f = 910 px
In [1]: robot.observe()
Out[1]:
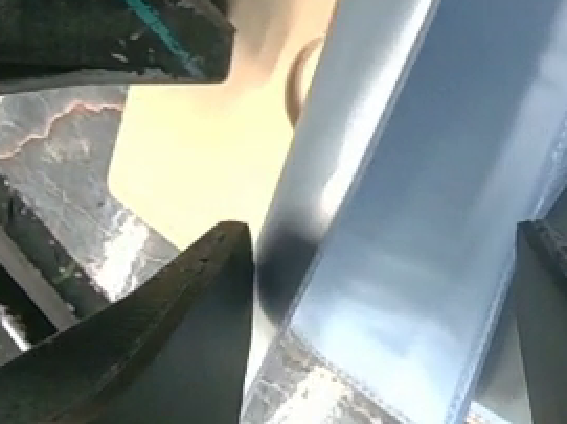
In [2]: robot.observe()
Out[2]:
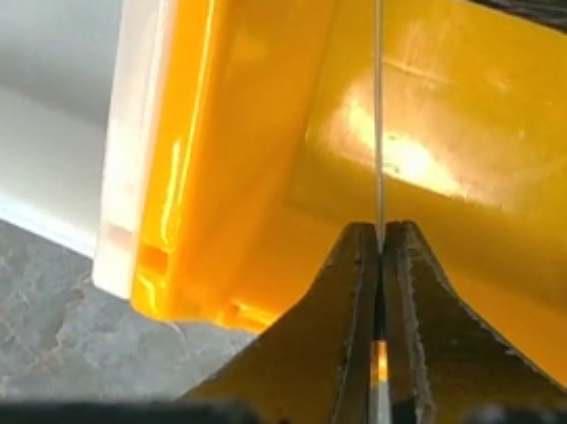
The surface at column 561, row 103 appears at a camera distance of 22.8 centimetres.
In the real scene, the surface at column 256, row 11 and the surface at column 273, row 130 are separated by 5.2 centimetres, point to point.
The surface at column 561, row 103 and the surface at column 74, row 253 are 18.3 centimetres apart.
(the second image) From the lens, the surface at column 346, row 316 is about 10.0 centimetres away.
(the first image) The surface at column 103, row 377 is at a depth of 8.7 centimetres.
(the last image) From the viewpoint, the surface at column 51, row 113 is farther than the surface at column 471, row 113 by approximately 5.2 centimetres.
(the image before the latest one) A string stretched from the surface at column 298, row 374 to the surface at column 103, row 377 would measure 13.4 centimetres.
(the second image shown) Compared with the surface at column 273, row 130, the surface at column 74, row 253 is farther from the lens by 10.3 centimetres.
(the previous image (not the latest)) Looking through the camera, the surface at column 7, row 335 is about 28.3 centimetres away.
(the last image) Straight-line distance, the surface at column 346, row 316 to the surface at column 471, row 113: 15.0 centimetres.
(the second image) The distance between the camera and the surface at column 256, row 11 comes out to 18.0 centimetres.
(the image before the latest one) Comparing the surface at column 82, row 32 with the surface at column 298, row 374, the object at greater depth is the surface at column 298, row 374.
